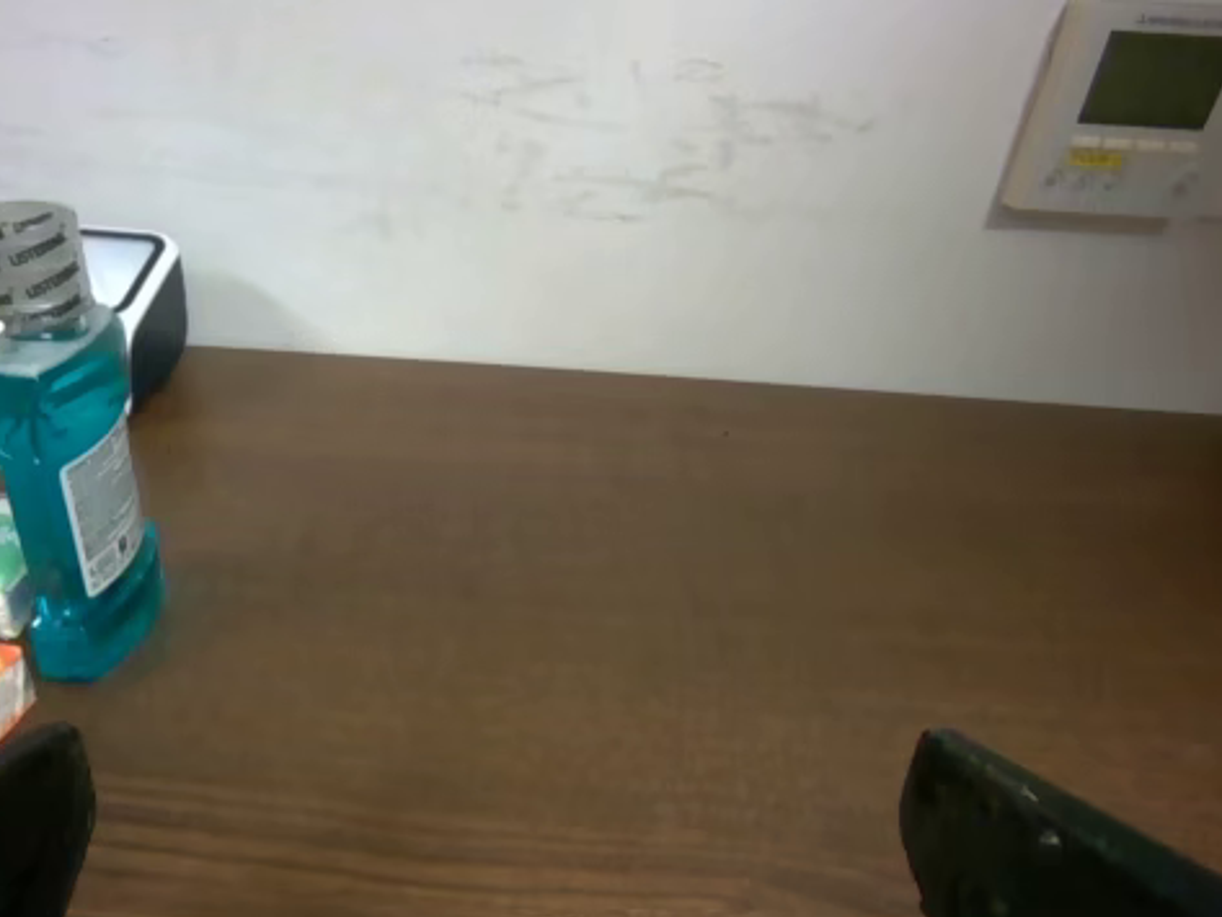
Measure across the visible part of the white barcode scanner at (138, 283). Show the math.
Real size ~ 10.1 cm
Endpoints: (124, 230), (164, 380)
Size in pixels = sqrt((164 - 124)**2 + (380 - 230)**2) = 155 px
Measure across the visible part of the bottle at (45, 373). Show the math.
Real size ~ 17.6 cm
Endpoints: (18, 202), (94, 677)
Size in pixels = sqrt((94 - 18)**2 + (677 - 202)**2) = 481 px
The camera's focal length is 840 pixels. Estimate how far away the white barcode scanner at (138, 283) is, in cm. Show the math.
Depth = focal length * real size / size in pixels = 840 * 10.1 / 155 = 54.7 cm
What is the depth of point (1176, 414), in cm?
64.0
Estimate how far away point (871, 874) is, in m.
0.277
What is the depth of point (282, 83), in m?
0.545
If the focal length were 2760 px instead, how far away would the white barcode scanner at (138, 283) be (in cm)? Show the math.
Depth = focal length * real size / size in pixels = 2760 * 10.1 / 155 = 179.8 cm
